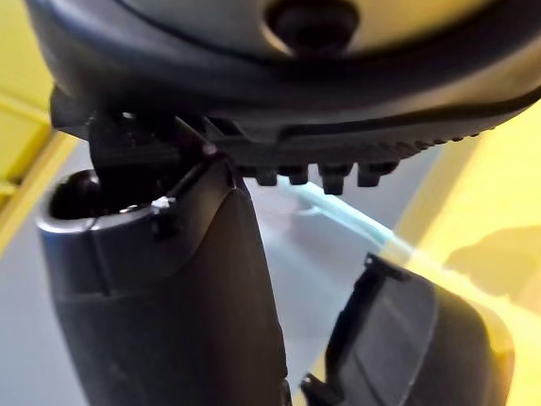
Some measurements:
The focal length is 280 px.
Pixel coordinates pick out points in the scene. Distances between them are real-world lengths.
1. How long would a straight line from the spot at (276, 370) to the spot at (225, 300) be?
0.036 m
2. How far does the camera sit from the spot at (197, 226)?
0.065 m
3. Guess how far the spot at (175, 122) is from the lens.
0.068 m
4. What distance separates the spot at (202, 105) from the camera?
0.063 m
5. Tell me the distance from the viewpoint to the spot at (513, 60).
0.054 m
